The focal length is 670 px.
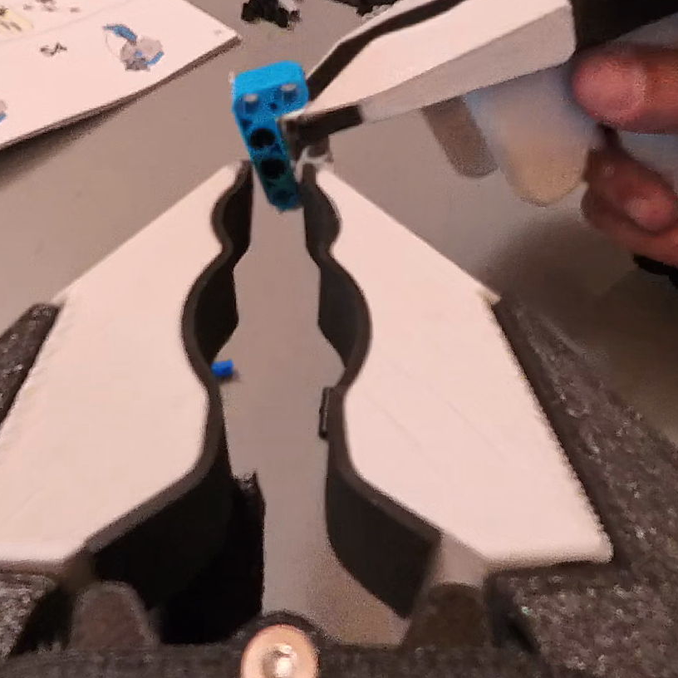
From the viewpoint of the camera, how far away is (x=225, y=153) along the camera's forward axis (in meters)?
0.274

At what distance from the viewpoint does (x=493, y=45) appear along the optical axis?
143 mm

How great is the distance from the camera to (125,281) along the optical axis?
9.6 cm

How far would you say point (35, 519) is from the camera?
0.222 feet

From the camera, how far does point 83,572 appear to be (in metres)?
0.065

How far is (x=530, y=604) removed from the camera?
0.066 m

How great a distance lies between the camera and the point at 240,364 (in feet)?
0.741

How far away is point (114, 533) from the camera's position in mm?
67

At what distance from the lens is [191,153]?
0.884 feet
